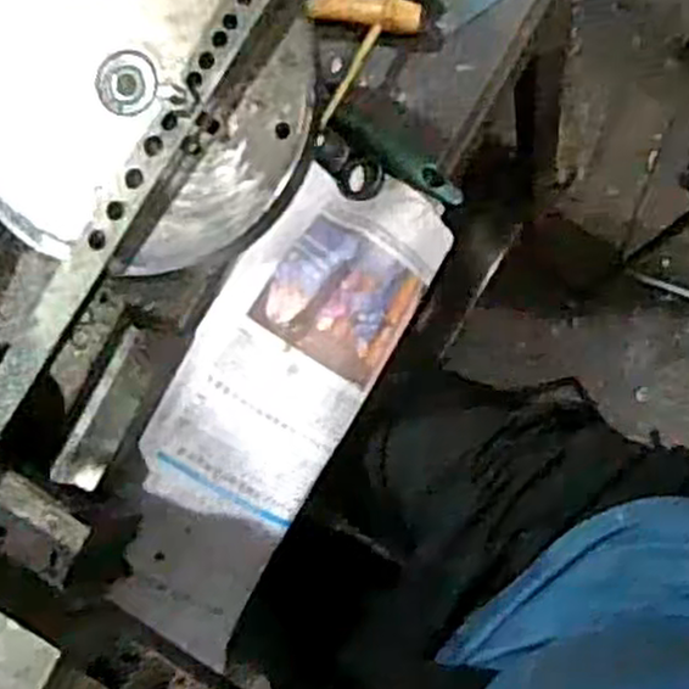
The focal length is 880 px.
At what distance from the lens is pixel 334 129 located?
1.951 feet

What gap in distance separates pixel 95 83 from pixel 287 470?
25.5 centimetres

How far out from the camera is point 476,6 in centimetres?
58.0

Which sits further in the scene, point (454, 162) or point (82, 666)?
point (454, 162)

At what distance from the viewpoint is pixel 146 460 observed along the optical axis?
1.867 ft

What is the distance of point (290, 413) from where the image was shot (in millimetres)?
578

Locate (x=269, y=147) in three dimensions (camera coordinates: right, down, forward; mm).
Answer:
(-36, -96, 464)

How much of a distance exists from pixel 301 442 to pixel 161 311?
0.140 meters

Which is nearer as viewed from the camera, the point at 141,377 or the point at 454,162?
the point at 141,377

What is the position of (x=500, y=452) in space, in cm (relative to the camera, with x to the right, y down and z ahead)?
(10.4, 7.2, 57.4)

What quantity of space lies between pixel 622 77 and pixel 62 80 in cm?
102.1

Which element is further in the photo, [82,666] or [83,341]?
[83,341]

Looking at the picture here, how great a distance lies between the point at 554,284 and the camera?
1264mm

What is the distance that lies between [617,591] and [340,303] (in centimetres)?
24.8

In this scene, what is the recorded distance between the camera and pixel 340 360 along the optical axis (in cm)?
57.8

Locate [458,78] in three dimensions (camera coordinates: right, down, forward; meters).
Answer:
(0.073, -0.165, 0.585)

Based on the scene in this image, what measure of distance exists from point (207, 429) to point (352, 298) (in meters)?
0.125

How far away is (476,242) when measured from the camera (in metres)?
1.097

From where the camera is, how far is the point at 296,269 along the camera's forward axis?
0.568m

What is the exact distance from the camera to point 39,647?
407mm

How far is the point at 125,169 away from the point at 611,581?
13.95 inches

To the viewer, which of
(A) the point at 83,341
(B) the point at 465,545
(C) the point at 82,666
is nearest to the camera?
(C) the point at 82,666

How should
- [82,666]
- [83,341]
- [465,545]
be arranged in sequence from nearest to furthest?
[82,666] → [83,341] → [465,545]
